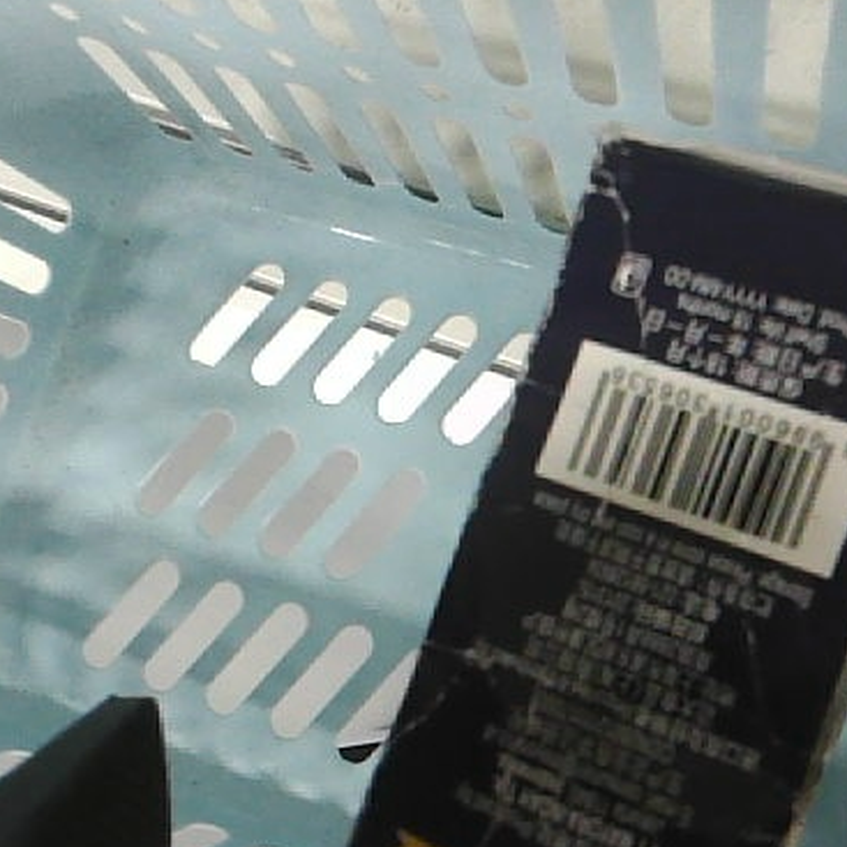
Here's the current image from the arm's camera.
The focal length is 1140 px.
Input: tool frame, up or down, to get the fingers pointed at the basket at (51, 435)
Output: Down
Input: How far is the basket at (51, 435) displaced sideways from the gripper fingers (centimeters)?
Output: Left 12.3 cm
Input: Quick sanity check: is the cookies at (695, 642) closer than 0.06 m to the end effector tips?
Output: Yes
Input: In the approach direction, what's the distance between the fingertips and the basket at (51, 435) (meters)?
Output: 0.196 m
